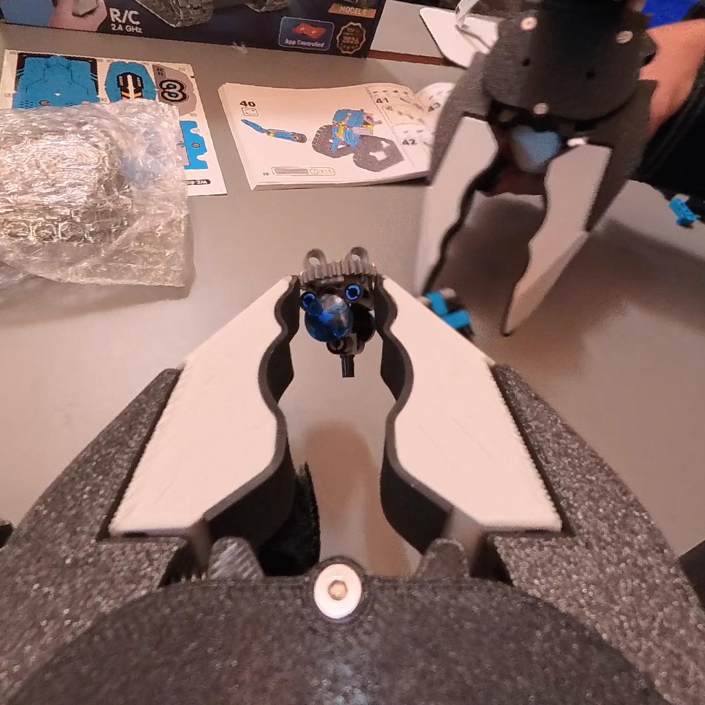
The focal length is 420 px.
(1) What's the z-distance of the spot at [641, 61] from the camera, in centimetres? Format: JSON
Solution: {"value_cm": 18.4}
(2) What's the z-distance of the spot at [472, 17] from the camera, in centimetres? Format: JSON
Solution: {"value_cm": 55.3}
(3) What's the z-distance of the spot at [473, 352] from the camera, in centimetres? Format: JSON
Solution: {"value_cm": 10.0}
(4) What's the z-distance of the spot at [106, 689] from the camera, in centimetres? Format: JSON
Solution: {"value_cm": 4.6}
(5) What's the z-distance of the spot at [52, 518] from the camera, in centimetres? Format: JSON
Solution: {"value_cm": 6.5}
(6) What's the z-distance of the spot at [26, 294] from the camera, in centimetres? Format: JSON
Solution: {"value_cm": 19.8}
